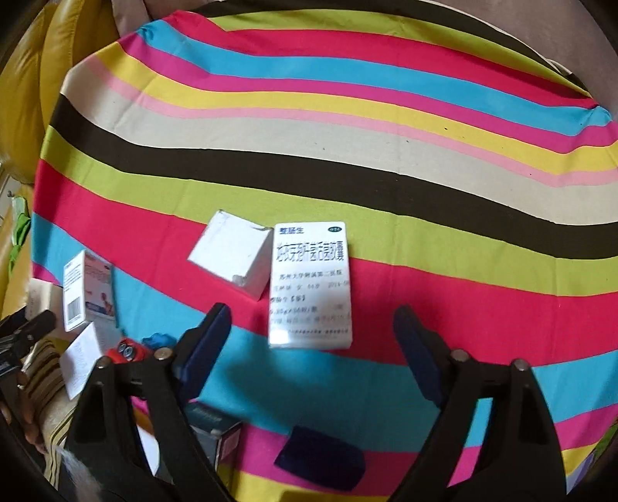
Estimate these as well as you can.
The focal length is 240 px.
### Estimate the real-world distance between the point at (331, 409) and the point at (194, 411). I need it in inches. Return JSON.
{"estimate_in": 3}

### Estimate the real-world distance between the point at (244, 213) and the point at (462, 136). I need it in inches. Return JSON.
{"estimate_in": 10}

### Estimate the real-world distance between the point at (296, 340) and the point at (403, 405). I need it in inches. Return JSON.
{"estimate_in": 3}

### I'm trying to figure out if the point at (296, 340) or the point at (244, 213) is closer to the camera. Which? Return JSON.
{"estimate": "point at (296, 340)"}

